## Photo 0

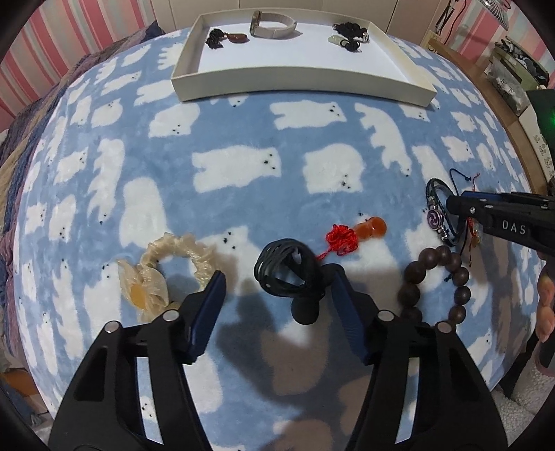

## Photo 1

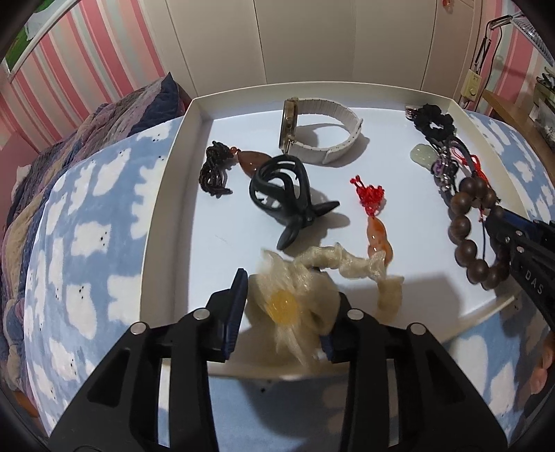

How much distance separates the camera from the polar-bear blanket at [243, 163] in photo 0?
0.172 m
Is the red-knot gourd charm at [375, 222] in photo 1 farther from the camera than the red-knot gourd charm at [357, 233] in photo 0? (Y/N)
N
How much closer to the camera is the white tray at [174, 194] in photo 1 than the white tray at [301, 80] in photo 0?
0.037 m
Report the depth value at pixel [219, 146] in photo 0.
0.177 m
